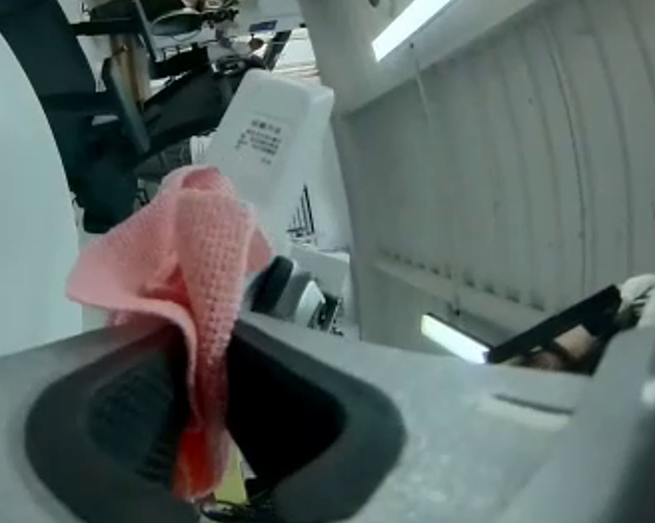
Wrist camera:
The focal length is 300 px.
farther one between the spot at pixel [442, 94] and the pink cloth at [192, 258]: The spot at pixel [442, 94]
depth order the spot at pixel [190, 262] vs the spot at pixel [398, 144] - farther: The spot at pixel [398, 144]
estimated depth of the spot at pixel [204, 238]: 9.1cm
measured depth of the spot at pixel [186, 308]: 9.2cm
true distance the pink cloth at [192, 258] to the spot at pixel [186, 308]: 1.6cm
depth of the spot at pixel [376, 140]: 392.9cm
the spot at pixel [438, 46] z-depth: 228.1cm
